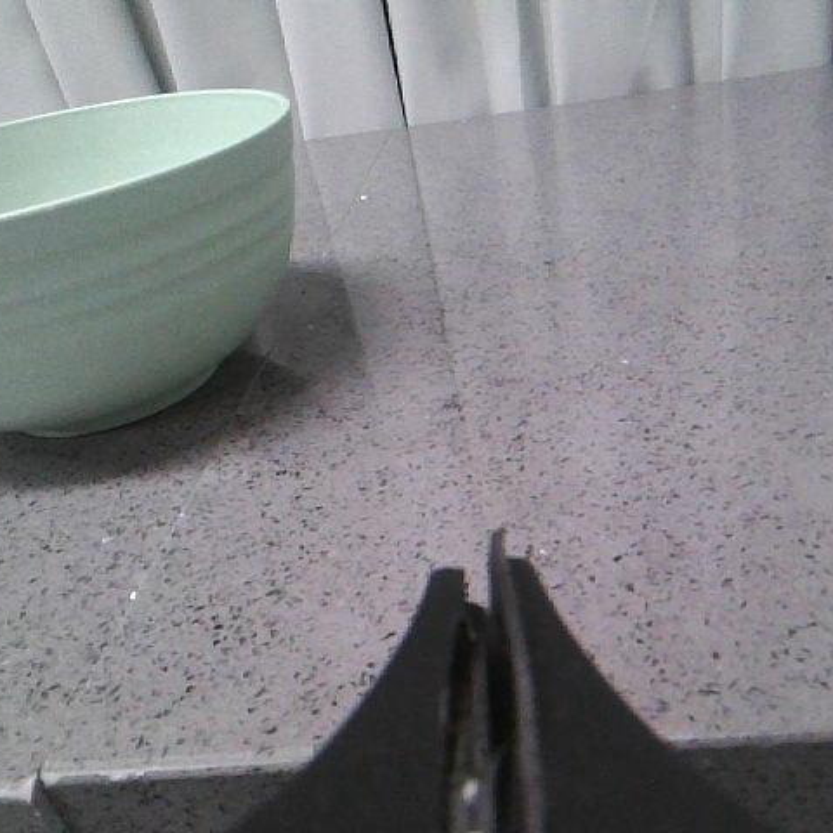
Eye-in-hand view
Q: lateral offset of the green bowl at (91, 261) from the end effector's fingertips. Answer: left 4.6 in
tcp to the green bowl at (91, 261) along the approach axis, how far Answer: 6.1 in
